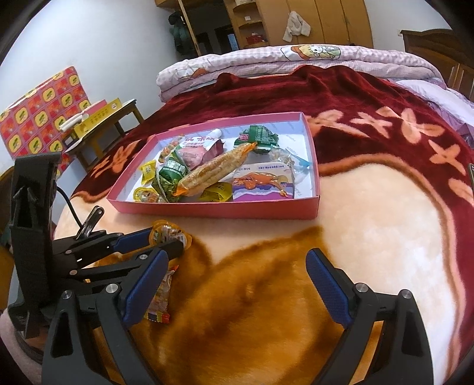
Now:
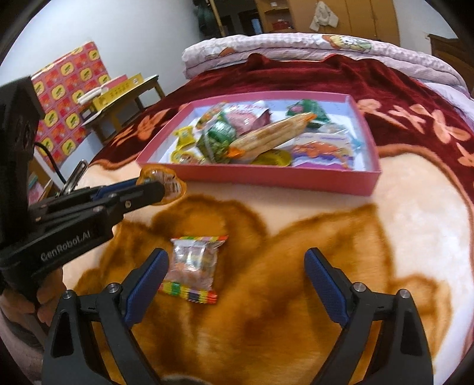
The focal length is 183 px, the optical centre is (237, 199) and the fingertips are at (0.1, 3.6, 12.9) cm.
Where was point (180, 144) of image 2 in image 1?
[144, 179]
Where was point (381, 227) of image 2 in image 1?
[324, 250]
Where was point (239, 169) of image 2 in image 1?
[184, 206]
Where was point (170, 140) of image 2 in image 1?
[137, 175]
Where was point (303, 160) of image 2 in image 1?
[242, 192]
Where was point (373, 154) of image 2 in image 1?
[316, 177]
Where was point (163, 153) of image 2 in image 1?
[130, 189]
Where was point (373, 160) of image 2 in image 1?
[316, 183]
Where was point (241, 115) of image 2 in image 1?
[195, 148]
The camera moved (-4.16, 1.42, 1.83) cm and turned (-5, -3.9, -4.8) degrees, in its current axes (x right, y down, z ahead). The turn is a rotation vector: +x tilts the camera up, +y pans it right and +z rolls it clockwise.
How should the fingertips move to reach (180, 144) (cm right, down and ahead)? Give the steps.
Same point in image 1: (144, 179)
Lens distortion: too large to triangulate
Estimated depth ≈ 24.9 cm
Right of the camera ≈ -8.4 cm
Down from the camera ≈ -8.0 cm
Offset = (right, down, depth) - fingertips = (-8.4, -8.0, 24.9) - (0.1, 3.6, 12.9) = (-8.5, -11.6, 12.0) cm
Is that point where the fingertips would close? no
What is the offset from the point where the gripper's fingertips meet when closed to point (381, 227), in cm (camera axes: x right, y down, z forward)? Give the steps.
Same point in image 1: (324, 250)
Lens distortion: too large to triangulate
Estimated depth ≈ 11.7 cm
Right of the camera ≈ 12.0 cm
Down from the camera ≈ 2.4 cm
Offset = (right, down, depth) - fingertips = (12.0, 2.4, 11.7) - (0.1, 3.6, 12.9) = (11.9, -1.2, -1.2) cm
Is that point where the fingertips would close? no
